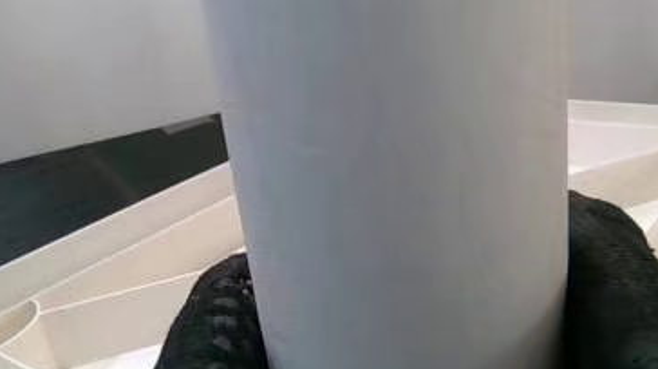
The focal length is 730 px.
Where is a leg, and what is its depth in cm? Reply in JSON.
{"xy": [380, 187], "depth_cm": 6.0}
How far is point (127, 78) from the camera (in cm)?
84.1
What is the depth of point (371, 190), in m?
0.06
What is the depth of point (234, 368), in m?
0.07
